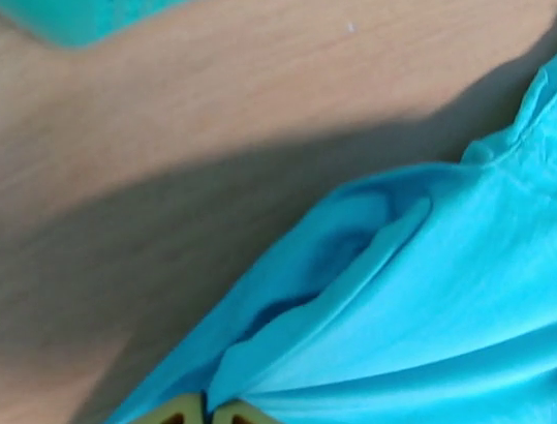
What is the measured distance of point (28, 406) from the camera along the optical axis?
0.411 ft

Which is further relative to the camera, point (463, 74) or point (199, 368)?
point (463, 74)

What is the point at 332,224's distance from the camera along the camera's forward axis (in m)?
0.142

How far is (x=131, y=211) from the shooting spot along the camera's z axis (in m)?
0.144

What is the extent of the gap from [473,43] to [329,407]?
0.625 ft

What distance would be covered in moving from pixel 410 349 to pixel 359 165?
7.4cm

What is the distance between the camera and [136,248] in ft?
0.470

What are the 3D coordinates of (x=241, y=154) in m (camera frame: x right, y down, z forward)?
(-0.013, -0.021, 0.158)

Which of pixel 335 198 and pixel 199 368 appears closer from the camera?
pixel 199 368

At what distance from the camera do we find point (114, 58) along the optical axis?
0.147m

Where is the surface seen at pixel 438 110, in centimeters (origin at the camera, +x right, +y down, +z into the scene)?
(7.6, -4.6, 18.8)

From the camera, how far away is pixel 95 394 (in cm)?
13.4

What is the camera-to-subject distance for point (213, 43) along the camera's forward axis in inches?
6.25

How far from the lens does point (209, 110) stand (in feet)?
0.511

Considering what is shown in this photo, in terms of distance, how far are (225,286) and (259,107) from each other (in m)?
0.068

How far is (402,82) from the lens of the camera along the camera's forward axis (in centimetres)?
18.3

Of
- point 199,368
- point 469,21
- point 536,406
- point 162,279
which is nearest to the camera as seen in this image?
point 199,368

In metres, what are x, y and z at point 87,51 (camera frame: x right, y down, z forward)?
(-0.070, -0.061, 0.144)

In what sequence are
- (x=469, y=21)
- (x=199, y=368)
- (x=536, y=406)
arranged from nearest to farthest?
(x=199, y=368) → (x=536, y=406) → (x=469, y=21)

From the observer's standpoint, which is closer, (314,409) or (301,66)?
(314,409)

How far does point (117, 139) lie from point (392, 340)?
119 millimetres

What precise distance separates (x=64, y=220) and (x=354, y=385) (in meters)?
0.113

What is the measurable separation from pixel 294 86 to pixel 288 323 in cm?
9.2
